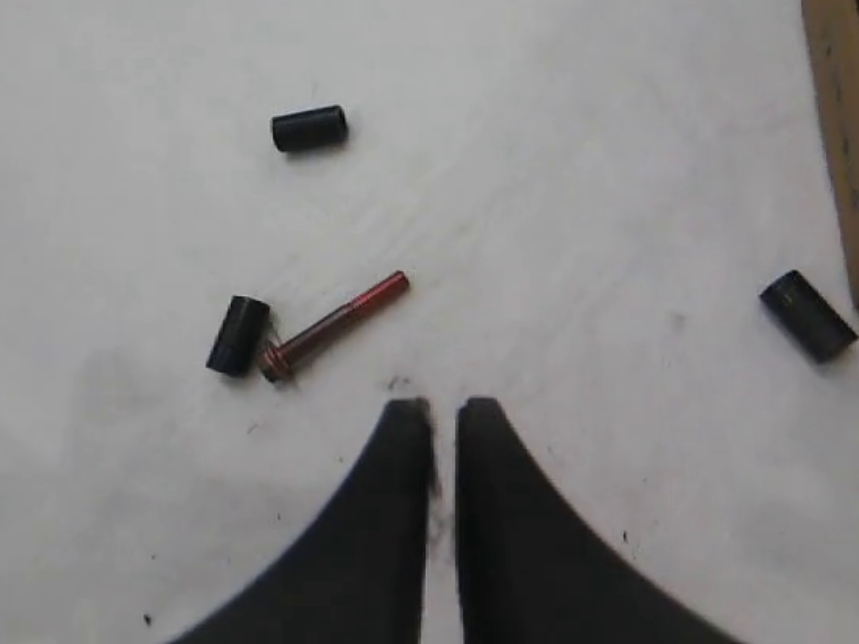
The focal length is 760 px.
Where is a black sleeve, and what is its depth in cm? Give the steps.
Position in the image: (808, 315)
Endpoints: (788, 334), (825, 301)
Size in pixels = √((825 − 788)² + (334 − 301)²) = 50 px
Physical size ≈ 1.7 cm
Depth = focal length × physical size ÷ size in pixels = 760 × 1.7 ÷ 50 = 25.8 cm
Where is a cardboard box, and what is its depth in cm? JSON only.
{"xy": [851, 130], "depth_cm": 27.8}
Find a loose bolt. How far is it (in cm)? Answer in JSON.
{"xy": [334, 323], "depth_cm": 31.6}
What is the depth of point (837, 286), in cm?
28.6
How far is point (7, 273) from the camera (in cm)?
36.5
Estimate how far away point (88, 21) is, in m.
0.408
